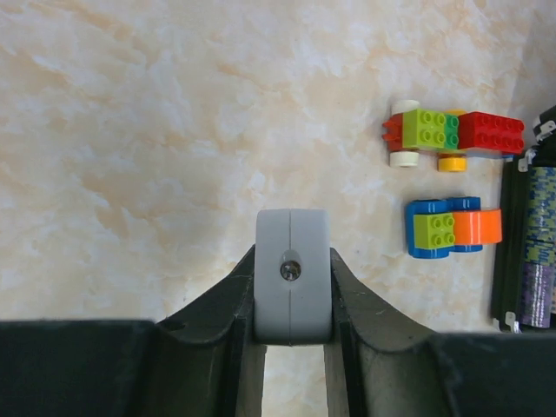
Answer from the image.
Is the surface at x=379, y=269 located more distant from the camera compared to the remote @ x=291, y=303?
Yes.
